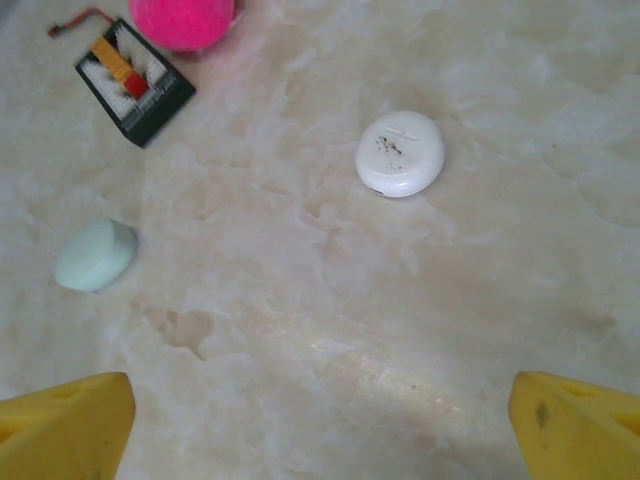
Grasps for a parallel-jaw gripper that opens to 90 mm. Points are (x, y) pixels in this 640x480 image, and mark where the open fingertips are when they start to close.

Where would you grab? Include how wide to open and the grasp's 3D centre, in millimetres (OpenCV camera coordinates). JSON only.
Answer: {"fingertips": [[68, 299], [147, 225]], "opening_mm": 83, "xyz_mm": [-157, 14, 287]}

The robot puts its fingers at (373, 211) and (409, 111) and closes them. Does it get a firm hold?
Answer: Yes

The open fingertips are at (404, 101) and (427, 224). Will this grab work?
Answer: Yes

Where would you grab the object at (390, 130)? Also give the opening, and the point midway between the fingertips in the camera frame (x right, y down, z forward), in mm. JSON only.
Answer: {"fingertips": [[344, 186], [463, 135]], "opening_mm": 71, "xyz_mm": [46, -47, 223]}

